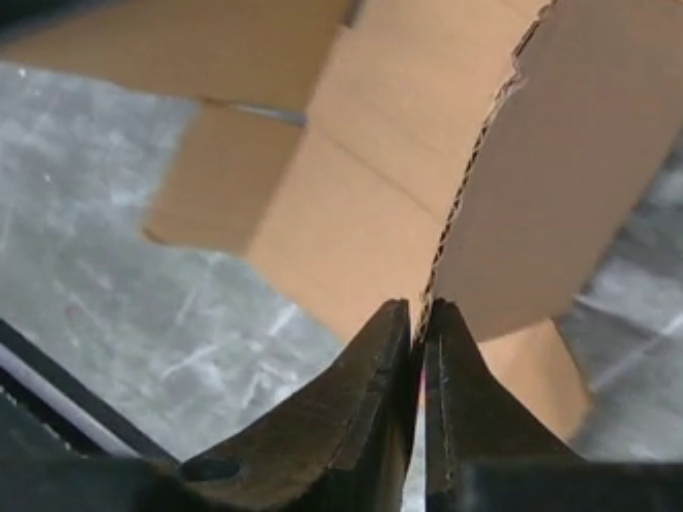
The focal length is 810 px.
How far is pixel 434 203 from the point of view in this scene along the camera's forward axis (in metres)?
0.261

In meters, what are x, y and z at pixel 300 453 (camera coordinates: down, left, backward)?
(0.019, 0.004, -0.083)

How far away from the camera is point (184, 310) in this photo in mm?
337

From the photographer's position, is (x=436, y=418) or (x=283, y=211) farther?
(x=283, y=211)

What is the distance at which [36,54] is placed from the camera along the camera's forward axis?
216 mm

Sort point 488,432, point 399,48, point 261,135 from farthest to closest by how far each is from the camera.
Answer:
point 261,135
point 399,48
point 488,432

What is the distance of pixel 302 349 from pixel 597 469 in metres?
0.278

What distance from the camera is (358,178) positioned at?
0.896ft

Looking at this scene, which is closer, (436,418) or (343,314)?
(436,418)

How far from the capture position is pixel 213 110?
0.848 ft

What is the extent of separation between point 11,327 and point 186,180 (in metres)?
0.175

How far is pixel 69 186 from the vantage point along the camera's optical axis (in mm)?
355

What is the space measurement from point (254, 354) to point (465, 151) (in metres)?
0.123

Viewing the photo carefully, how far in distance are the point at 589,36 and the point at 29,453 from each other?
0.354m

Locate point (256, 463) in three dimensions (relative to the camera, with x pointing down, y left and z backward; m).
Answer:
(0.020, 0.008, -0.079)

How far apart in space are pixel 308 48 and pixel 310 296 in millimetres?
89

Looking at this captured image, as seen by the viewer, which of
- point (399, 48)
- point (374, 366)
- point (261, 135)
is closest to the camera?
point (374, 366)

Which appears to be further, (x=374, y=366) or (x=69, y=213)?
(x=69, y=213)

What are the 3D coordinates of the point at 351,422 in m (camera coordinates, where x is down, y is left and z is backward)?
(0.018, -0.001, -0.092)

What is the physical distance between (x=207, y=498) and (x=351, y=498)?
0.036 meters

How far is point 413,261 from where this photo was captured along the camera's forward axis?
0.885 ft

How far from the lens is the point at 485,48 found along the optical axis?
238 millimetres

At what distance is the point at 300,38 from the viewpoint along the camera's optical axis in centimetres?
25.5
